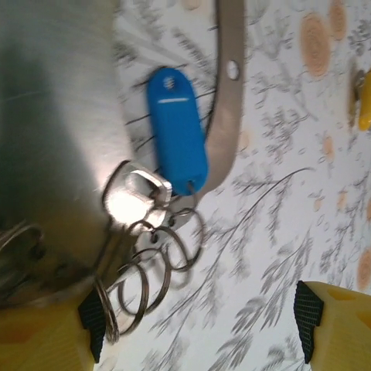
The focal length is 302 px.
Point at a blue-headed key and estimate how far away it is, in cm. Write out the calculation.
Position in the image: (175, 127)
Opposite edges: (166, 68), (189, 195)
Span in the image = sqrt((189 - 166)**2 + (195 - 68)**2) = 129 px
Real span ~ 4.9 cm
Depth = focal length * real span / span in the image = 302 * 4.9 / 129 = 11.5 cm
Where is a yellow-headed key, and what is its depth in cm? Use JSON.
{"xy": [368, 96], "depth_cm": 22.1}
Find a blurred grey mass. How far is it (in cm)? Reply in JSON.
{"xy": [23, 116], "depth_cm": 8.3}
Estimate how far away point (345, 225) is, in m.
0.239
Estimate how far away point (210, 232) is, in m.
0.136
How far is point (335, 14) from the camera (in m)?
0.206
